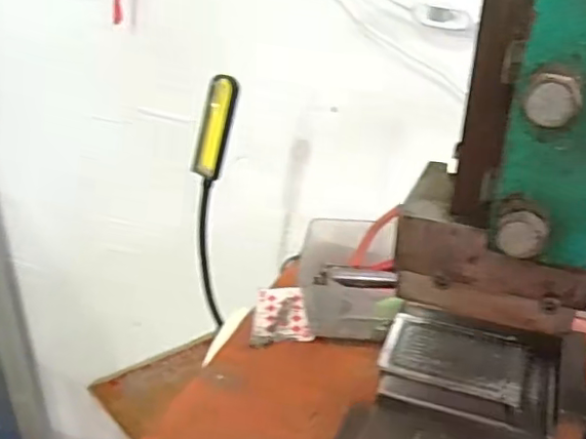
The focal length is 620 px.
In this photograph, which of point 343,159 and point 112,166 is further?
point 112,166

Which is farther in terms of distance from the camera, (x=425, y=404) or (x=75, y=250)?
(x=75, y=250)

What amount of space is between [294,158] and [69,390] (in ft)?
2.176

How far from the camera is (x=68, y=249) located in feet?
3.428

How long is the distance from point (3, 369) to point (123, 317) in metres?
0.203

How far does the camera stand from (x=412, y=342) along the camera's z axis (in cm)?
39.6

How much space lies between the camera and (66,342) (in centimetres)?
109.4

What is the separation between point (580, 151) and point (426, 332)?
210 millimetres

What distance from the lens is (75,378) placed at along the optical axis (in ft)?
3.627

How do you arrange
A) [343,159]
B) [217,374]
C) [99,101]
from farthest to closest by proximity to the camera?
[99,101] → [343,159] → [217,374]

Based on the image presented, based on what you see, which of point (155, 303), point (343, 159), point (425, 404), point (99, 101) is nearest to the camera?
point (425, 404)

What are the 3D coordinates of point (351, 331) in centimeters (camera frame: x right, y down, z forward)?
(5.5, 10.5, 57.6)

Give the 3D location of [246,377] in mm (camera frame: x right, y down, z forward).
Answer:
(-40, 137, 537)

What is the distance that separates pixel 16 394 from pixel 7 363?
6.8 centimetres

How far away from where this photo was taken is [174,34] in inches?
29.37

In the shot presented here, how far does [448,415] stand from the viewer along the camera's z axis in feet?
1.156

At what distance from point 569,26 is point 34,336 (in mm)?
1046

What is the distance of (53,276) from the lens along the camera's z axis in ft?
3.434

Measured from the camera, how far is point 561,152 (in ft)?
0.730

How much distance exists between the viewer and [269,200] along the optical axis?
2.674 ft

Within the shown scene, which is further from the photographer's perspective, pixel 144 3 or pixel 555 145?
pixel 144 3

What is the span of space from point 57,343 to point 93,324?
0.065 meters

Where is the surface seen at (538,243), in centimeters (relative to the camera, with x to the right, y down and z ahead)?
(9.1, 0.9, 22.5)
